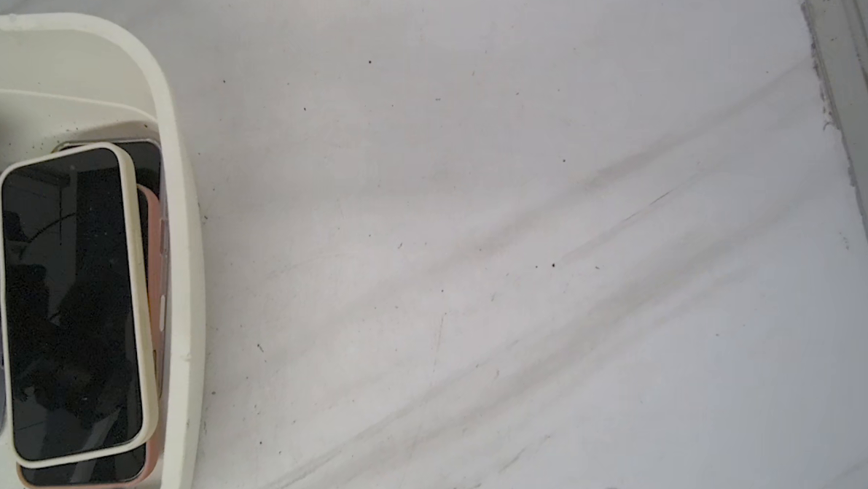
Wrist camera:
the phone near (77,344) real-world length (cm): 15.0
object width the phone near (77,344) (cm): 7.7
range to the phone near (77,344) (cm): 25.0
